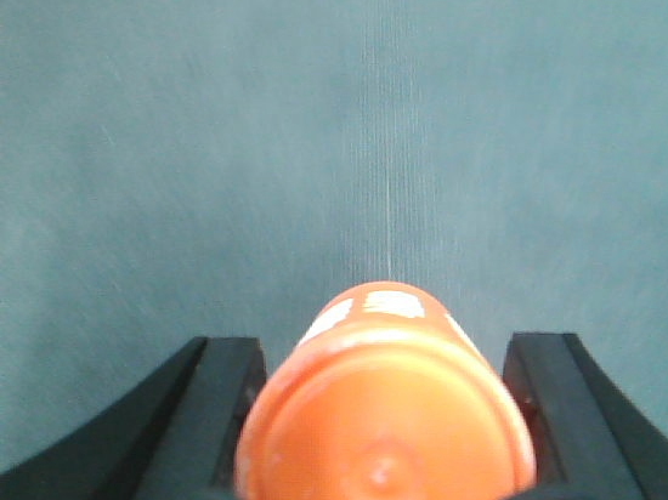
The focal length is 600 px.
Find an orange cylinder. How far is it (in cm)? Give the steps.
Pixel: (386, 421)
Edges: (256, 401), (511, 401)
Apparent span = 511 - 256 = 255 px
Physical span ≈ 3.8 cm
Distance from the camera = focal length · physical span / apparent span = 600 · 3.8 / 255 = 8.9 cm
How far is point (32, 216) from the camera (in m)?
0.32
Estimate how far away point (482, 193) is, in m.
0.33
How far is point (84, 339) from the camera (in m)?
0.29
